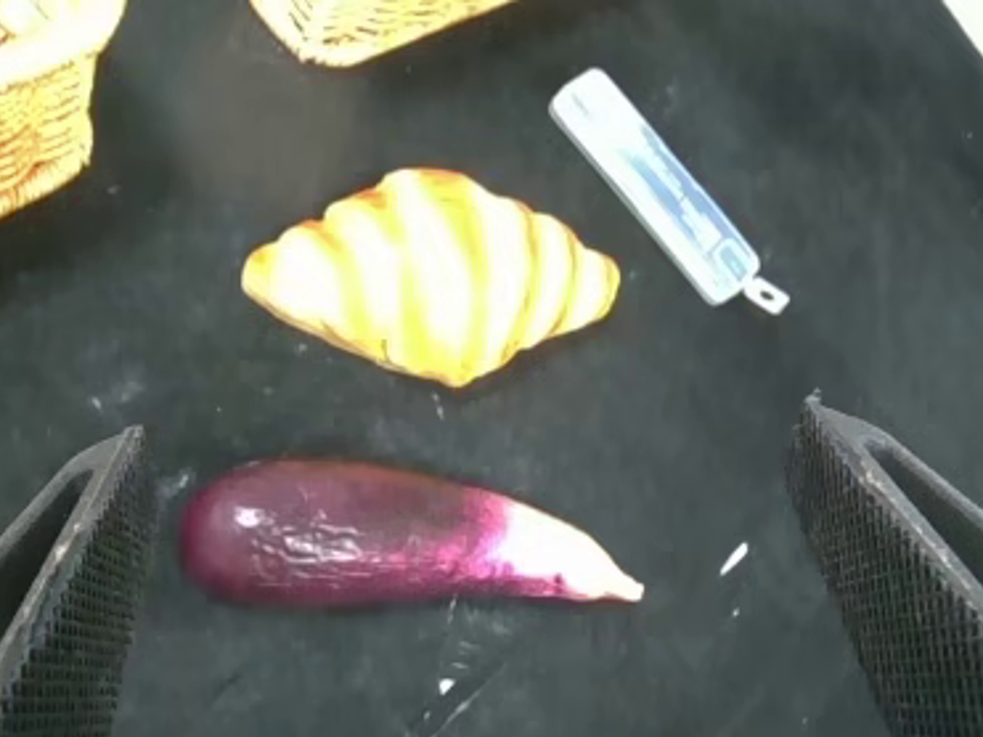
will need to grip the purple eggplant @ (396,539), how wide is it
4.0 cm.
